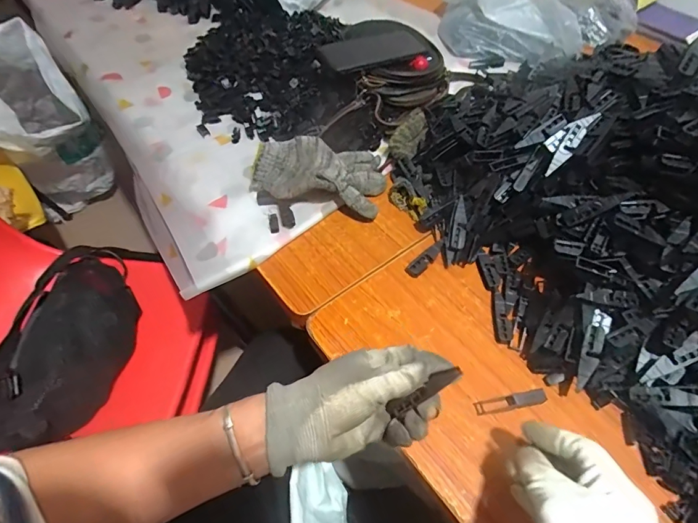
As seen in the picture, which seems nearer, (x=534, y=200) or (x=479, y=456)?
(x=479, y=456)

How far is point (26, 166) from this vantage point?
1005 millimetres

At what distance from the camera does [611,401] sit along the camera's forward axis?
0.41m

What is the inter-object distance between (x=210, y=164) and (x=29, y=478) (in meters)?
0.43

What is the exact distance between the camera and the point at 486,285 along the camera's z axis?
1.612 ft

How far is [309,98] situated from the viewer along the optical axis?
0.67 m

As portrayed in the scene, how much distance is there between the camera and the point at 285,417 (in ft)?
1.03

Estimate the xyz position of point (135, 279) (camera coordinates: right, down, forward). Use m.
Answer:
(-0.363, 0.030, 0.714)

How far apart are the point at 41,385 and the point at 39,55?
2.626ft

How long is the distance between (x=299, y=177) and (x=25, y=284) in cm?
49.5

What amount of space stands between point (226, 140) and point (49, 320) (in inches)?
14.25

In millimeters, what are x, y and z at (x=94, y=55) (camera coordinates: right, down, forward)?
(-498, -401, 818)

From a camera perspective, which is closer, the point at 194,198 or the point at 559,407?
the point at 559,407

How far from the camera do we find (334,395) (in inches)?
12.40

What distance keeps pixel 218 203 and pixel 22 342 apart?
1.097 ft

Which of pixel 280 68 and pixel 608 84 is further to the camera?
pixel 280 68

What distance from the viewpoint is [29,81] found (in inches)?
41.10

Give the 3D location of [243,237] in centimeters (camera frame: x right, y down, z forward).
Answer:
(-13.2, -3.0, 52.8)

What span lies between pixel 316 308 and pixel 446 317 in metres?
0.15

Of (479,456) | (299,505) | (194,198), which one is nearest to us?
(479,456)

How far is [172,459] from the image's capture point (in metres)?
0.31

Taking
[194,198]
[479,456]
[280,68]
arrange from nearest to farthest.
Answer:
1. [479,456]
2. [194,198]
3. [280,68]

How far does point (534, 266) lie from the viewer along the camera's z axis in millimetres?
512
